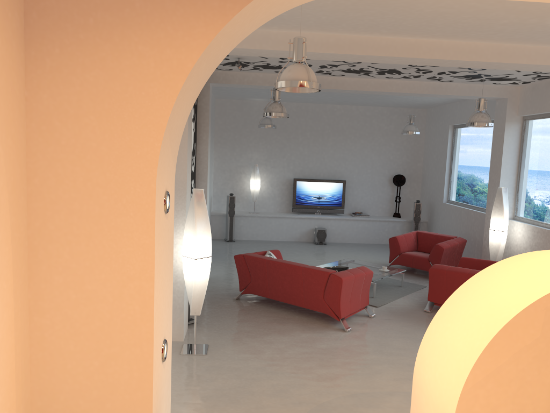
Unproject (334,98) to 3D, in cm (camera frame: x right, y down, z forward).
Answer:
(137, -249, 1102)

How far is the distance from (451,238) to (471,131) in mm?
2597

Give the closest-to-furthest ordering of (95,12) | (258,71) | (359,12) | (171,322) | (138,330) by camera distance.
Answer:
1. (95,12)
2. (138,330)
3. (171,322)
4. (359,12)
5. (258,71)

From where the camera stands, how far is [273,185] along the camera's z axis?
12.5 meters

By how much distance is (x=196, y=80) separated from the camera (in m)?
2.08

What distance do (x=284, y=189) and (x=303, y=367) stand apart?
309 inches

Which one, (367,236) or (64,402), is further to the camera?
(367,236)

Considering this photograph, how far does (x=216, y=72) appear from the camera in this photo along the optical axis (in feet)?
25.9

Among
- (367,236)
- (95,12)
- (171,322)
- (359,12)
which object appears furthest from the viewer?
(367,236)

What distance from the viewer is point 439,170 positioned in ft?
37.7

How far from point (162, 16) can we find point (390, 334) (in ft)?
16.8

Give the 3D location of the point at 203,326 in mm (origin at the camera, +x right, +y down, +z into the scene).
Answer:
(-891, 1503, 5964)

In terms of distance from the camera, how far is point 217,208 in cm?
1244

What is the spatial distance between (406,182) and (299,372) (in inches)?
346

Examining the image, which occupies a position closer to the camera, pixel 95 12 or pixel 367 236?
pixel 95 12

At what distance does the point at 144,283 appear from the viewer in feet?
6.37

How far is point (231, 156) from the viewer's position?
12.3 m

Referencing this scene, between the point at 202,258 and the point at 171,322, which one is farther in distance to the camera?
the point at 202,258

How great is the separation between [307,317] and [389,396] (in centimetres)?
218

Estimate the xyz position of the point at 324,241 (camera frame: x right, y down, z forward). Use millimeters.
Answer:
(1211, 867, 11734)

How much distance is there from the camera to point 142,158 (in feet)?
6.18

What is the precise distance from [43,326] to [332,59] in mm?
4518

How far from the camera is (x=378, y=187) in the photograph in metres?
12.6
